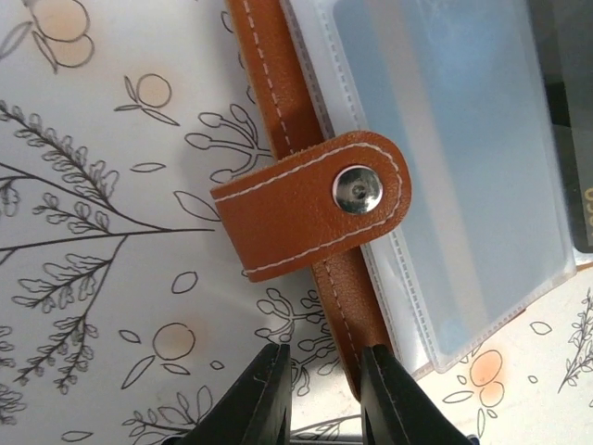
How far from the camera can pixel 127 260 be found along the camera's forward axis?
0.088 m

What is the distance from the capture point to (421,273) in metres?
0.092

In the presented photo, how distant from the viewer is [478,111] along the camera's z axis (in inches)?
3.77

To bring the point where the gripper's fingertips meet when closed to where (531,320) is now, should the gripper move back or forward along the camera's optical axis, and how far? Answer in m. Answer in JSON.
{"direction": "forward", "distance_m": 0.030}

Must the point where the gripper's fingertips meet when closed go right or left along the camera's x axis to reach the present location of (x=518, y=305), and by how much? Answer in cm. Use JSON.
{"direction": "right", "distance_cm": 5.4}

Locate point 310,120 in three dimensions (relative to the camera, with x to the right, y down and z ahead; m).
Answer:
(0.003, -0.021, 0.082)

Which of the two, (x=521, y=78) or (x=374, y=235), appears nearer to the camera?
(x=374, y=235)

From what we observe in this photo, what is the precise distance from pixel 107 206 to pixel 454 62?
8.4cm

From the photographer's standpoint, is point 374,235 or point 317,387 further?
point 317,387

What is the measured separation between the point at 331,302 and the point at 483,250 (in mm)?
42

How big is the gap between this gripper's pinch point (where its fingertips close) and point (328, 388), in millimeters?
15

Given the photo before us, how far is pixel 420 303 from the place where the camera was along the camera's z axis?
93 millimetres

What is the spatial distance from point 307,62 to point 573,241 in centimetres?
9.7

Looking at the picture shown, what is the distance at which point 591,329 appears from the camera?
0.134 m

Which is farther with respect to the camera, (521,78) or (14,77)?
(521,78)

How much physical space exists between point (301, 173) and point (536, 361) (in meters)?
0.109

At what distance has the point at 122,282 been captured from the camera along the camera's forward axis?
8.8 cm

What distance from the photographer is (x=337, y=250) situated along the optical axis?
0.079 meters

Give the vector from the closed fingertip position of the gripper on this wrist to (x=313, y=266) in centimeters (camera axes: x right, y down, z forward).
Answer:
(-0.4, -2.4, -0.5)

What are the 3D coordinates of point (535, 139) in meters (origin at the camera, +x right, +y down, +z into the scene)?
(0.065, -0.023, 0.105)

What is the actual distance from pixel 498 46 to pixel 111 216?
100mm

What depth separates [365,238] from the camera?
0.079 metres

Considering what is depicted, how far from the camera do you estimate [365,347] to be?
90 mm

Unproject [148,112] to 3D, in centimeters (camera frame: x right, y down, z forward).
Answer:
(-3.1, -2.3, 8.6)
